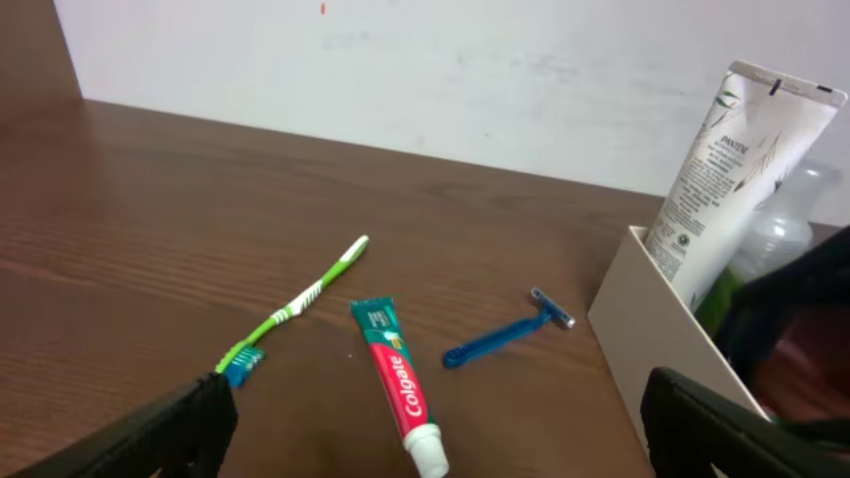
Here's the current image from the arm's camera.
**Question:** Distance, please: fingertips to the bottle at (777, 239). (Unit: centimetres) Digits only.
**Answer:** 26.8

**Question:** Are the gripper fingertips closer than 50 cm to the blue razor? Reply YES or NO.
**Answer:** YES

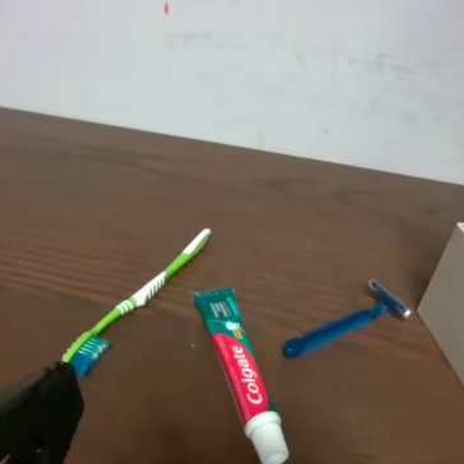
**Question:** Distance, please: fingertips to the toothpaste at (215, 302). (Unit: centimetres) Digits only.
**Answer:** 23.3

**Question:** Are the gripper fingertips closer than 10 cm to the toothbrush at (89, 347)? Reply YES or NO.
**Answer:** NO

